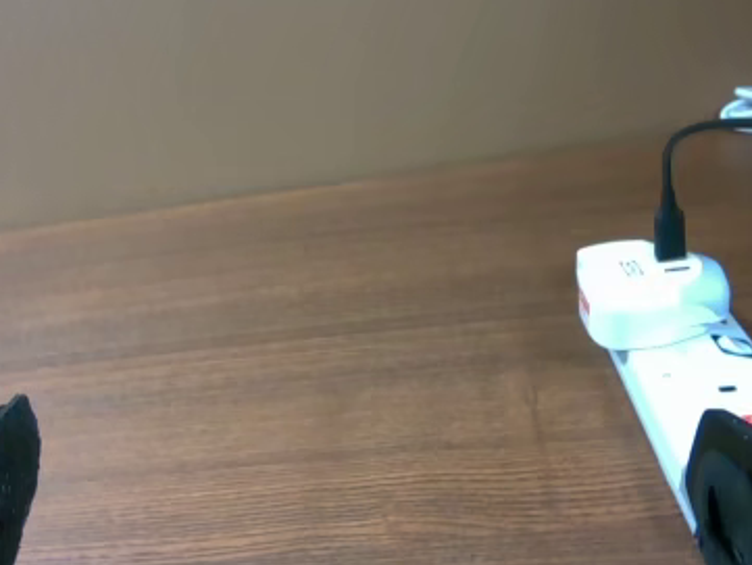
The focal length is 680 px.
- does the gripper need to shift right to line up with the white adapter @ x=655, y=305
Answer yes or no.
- yes
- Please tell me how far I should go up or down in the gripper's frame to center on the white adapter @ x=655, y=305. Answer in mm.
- Down by 110 millimeters.
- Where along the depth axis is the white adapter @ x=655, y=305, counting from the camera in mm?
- About 319 millimeters.
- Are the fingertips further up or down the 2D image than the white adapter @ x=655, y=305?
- Down.
